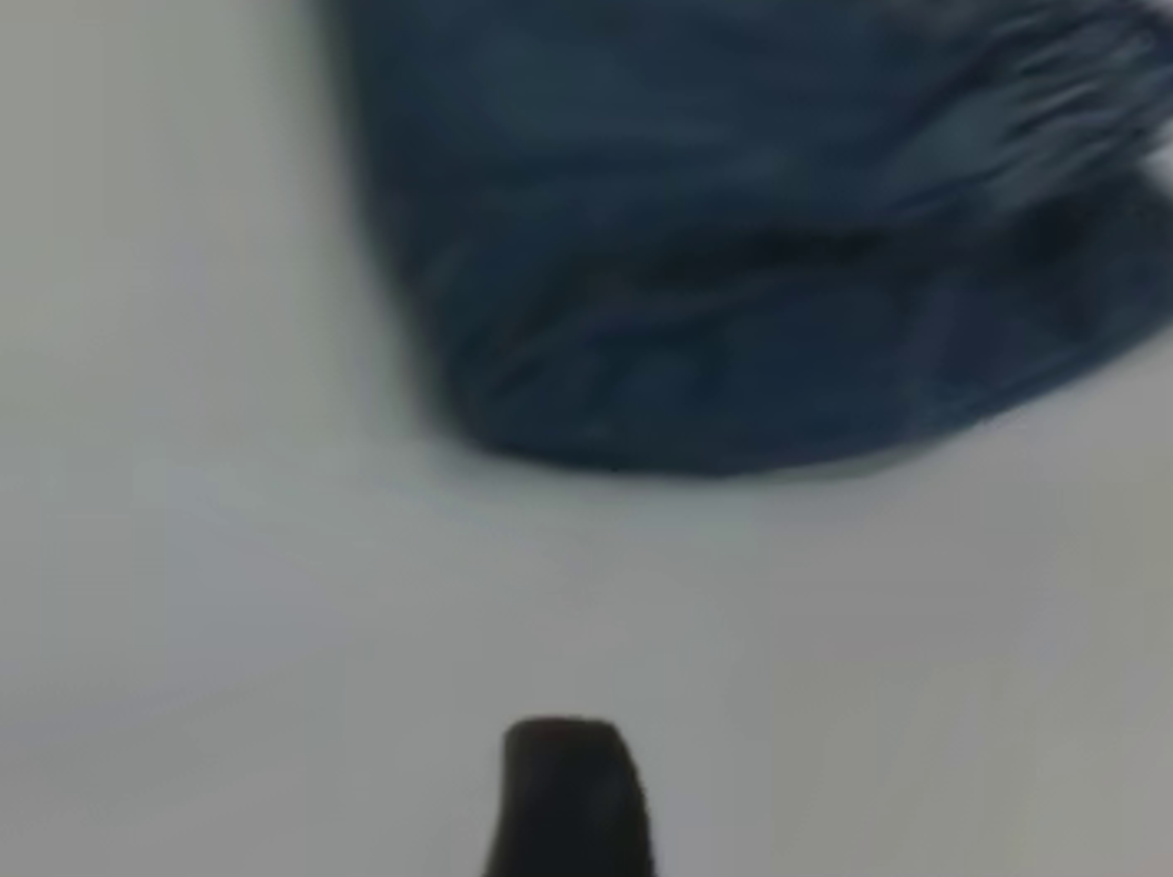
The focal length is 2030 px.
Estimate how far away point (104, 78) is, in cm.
61.0
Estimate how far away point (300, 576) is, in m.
0.53
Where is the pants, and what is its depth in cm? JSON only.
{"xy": [742, 134], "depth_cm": 59.3}
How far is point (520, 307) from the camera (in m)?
0.57
